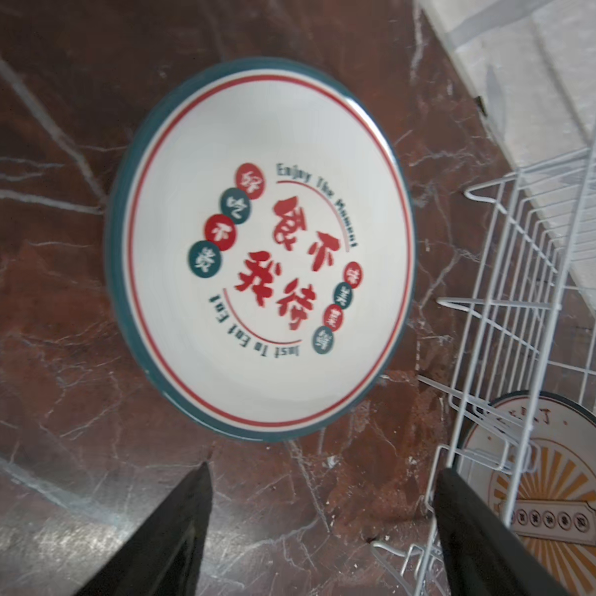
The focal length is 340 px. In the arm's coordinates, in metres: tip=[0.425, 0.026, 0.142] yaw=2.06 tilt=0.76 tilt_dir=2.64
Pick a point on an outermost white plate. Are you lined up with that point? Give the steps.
Outermost white plate: at (260, 220)
Going straight down, the gripper lands at: (204, 388)
Offset right in the picture ≈ 0.039 m
Offset up in the picture ≈ 0.084 m
Picture right, in the arm's axes = (cos(yaw), sin(yaw)) = (cos(2.06), sin(2.06)) = (-0.470, 0.883)
Picture up, in the arm's axes = (-sin(yaw), cos(yaw)) = (-0.883, -0.470)
Move = offset right * picture right + offset up * picture up = 0.039 * (-0.470, 0.883) + 0.084 * (-0.883, -0.470) = (-0.093, -0.005) m
Goal = tip + move = (0.425, 0.026) + (-0.093, -0.005) = (0.332, 0.021) m
Length of the move = sqrt((-0.093)^2 + (-0.005)^2) = 0.093 m
Lined up (within 0.02 m)? 0.093 >= 0.02, so no
